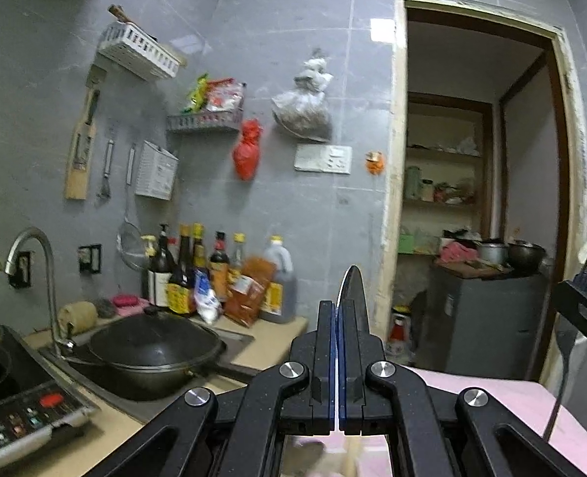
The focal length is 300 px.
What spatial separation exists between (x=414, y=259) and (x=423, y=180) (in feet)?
1.966

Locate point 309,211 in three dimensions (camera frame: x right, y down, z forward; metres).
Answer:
(0.050, -0.083, 0.933)

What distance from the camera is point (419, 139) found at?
2064 millimetres

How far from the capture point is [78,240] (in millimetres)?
645

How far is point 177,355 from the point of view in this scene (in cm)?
51.7

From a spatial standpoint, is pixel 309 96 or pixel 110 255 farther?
pixel 309 96

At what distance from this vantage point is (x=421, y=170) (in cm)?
208.0

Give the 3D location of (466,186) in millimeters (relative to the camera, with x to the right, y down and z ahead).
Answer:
(1303, -396, 1991)

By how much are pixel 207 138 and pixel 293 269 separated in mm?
556

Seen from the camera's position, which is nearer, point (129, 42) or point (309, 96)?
point (129, 42)

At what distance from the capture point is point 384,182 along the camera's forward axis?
0.878 m

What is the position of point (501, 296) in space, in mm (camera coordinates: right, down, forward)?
(918, 269, 1099)

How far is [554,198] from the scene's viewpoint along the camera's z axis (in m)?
1.037

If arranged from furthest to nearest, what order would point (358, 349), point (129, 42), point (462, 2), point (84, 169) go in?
point (462, 2) → point (84, 169) → point (129, 42) → point (358, 349)

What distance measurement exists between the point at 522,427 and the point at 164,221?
1092mm

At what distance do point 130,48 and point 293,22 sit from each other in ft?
2.096

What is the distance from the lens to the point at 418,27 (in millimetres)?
1377

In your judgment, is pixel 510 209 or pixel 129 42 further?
pixel 510 209

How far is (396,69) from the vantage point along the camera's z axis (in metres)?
0.850

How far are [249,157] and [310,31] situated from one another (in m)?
0.532

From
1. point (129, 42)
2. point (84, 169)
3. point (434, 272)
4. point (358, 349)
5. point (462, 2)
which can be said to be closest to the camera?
point (358, 349)

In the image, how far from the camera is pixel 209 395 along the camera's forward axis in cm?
7.1

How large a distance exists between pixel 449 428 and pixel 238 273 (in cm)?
89.6
